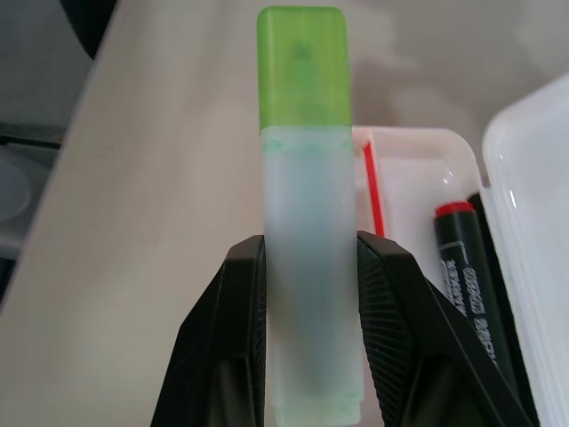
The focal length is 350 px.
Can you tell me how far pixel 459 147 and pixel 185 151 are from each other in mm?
143

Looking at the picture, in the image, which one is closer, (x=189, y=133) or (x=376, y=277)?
(x=376, y=277)

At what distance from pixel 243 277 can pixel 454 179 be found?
0.485 feet

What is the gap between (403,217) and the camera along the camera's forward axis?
171 millimetres

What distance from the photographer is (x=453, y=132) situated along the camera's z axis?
0.183 metres

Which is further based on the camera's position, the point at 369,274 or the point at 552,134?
the point at 552,134

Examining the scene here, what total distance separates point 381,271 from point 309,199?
0.086 feet

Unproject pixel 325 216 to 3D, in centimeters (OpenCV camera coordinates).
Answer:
(1.2, 0.1, 8.9)

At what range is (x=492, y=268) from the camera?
156 millimetres

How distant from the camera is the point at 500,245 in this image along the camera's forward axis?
16.1 cm

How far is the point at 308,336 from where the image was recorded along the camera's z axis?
8.9 centimetres

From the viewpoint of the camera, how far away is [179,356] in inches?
2.39

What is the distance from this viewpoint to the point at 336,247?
89mm

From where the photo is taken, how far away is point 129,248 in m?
0.164

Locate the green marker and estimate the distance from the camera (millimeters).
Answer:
[305,241], 89 millimeters

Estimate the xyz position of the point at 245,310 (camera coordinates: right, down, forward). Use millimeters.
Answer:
(-6, 18, 65)

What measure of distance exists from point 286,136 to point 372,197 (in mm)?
88
